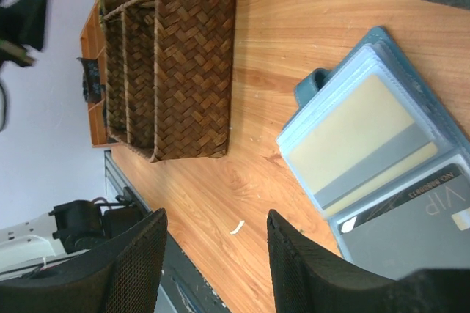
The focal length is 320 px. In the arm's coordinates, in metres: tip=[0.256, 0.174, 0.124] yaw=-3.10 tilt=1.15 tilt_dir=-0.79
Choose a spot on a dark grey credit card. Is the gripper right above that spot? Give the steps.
Dark grey credit card: pixel (429, 229)
Where the gripper would land: (346, 193)
Gap right in the image ≈ 0.049 m
Gap up in the image ≈ -0.011 m
Image right, in the arm's axes = (cos(yaw), sin(yaw)) = (cos(-3.10), sin(-3.10)) = (-0.999, -0.042)
Image up, in the arm's axes = (-sin(yaw), cos(yaw)) = (0.042, -0.999)
Move = gap right × image right + gap up × image up = 0.049 × (-0.999, -0.042) + (-0.011) × (0.042, -0.999) = (-0.049, 0.009) m
Goal = tip + move = (0.256, 0.174) + (-0.049, 0.009) = (0.207, 0.183) m
Length of the move = √((-0.049)² + 0.009²) = 0.050 m
Lined up (within 0.02 m)? 0.050 ≥ 0.02, so no
